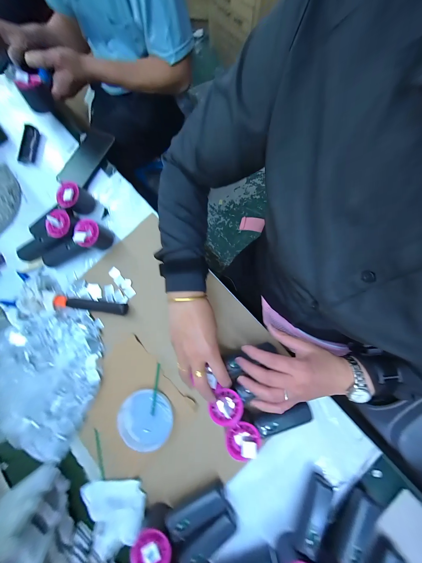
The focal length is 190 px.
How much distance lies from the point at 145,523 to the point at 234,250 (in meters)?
1.072

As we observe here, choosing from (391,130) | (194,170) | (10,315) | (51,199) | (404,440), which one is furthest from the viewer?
(404,440)

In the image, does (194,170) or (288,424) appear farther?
(288,424)

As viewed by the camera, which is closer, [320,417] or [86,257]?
[320,417]

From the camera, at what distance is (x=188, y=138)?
244mm

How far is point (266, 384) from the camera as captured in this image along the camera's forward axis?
28.7 cm

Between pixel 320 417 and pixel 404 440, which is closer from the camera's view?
pixel 320 417

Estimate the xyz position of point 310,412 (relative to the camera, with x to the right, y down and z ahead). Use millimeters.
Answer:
(176, 230, 337)

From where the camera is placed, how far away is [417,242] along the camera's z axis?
141mm

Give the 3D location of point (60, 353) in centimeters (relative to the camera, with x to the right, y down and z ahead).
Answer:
(-29.9, 14.4, 38.0)

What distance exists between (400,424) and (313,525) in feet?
1.794

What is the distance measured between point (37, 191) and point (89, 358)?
44.7 cm

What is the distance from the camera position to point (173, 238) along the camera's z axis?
277 millimetres

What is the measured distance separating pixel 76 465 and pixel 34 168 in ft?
2.323

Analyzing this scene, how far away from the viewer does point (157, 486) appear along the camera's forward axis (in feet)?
1.172

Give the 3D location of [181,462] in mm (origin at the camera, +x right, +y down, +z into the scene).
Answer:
(-57, 352, 372)

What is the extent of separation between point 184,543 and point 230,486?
101 millimetres

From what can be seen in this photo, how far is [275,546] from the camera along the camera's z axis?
1.082 ft

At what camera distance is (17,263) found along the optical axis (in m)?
0.442

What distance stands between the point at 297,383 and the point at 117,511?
386 mm

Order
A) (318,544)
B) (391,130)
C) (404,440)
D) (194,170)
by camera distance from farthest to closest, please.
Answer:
(404,440) > (318,544) > (194,170) > (391,130)

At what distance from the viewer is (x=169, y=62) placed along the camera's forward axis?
0.518 m

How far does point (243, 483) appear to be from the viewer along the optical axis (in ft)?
1.149
